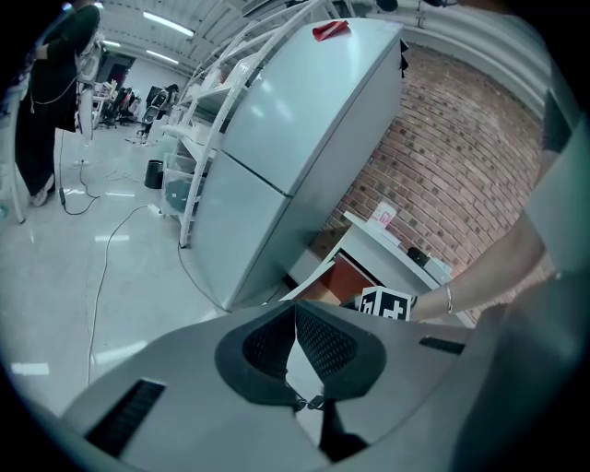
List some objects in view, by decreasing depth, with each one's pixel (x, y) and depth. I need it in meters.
1. clear plastic storage bin: [173, 161], 0.812 m
2. clear plastic storage bin: [176, 184], 0.654 m
3. black object: [417, 255], 0.505 m
4. white refrigerator: [312, 119], 0.322 m

